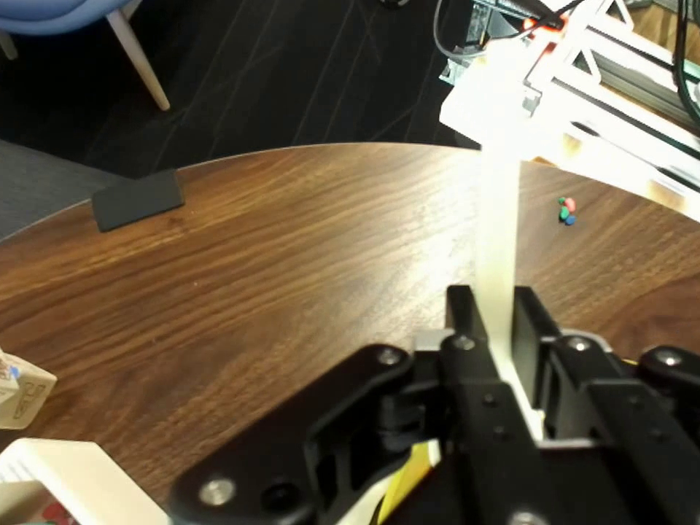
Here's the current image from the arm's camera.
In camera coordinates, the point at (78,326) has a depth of 31 cm.
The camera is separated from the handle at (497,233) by 16 cm.
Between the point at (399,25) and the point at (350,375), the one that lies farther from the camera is the point at (399,25).
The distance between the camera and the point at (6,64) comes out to 162 cm.
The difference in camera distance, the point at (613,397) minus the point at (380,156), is -24 cm.
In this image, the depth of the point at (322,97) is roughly 154 cm.
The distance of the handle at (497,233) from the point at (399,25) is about 164 cm.
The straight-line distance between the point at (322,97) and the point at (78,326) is 133 cm.
